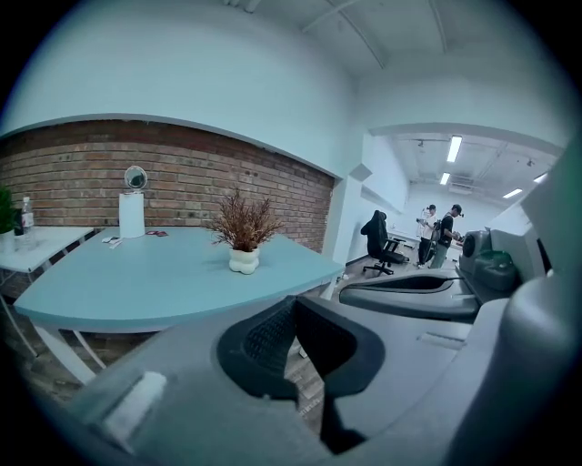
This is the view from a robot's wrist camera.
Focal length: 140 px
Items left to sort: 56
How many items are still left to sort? 56 items
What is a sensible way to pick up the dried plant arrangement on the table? Grip its pot gently, avoiding the brittle stems
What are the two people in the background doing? Standing near each other in the back room
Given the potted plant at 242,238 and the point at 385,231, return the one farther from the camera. The point at 385,231.
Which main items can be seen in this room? Tables, plants, mirror, office chair, people, gripper
